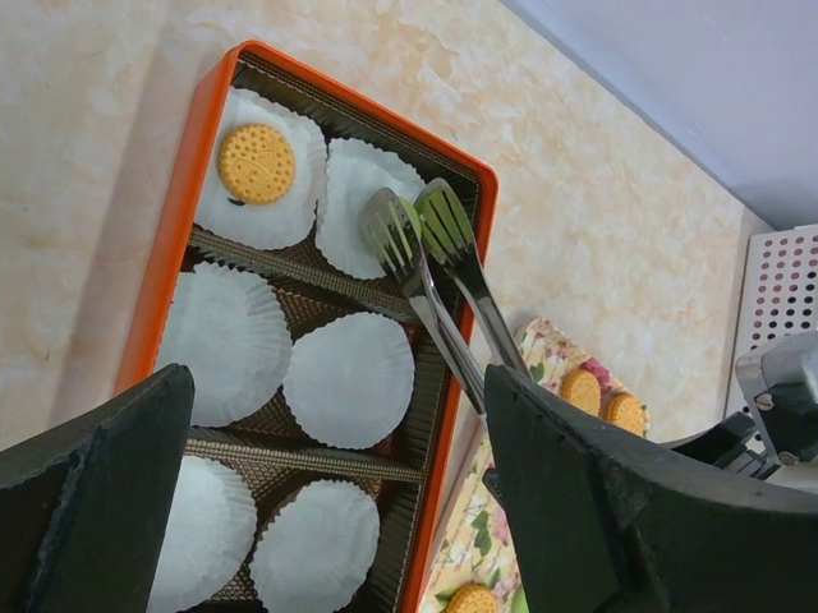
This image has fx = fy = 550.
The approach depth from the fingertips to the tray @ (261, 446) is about 2.2 inches.
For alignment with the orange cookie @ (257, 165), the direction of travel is left.
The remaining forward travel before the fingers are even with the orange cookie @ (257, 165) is 7.8 inches.
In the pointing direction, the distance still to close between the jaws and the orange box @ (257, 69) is 8.3 inches.
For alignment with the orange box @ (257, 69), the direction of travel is left.
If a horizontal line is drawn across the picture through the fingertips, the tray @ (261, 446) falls below it.
